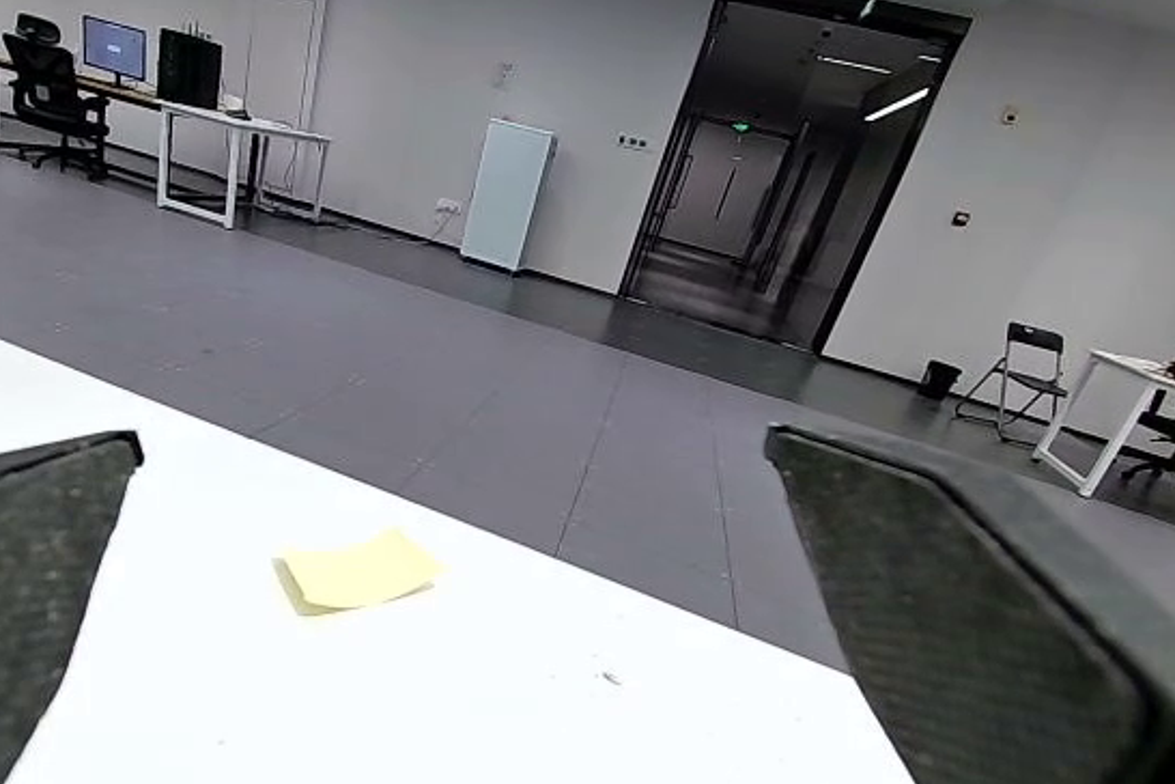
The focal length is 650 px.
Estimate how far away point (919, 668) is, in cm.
6.8
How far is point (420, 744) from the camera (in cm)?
30.2
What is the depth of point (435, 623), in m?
0.375
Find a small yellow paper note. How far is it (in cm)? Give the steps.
Location: (386, 567)
Opposite edges: (297, 586), (431, 557)
Apparent size = sqrt((431 - 297)^2 + (586 - 557)^2) = 137 px
Real size: about 8.8 cm
Depth = focal length * real size / apparent size = 650 * 8.8 / 137 = 41.8 cm
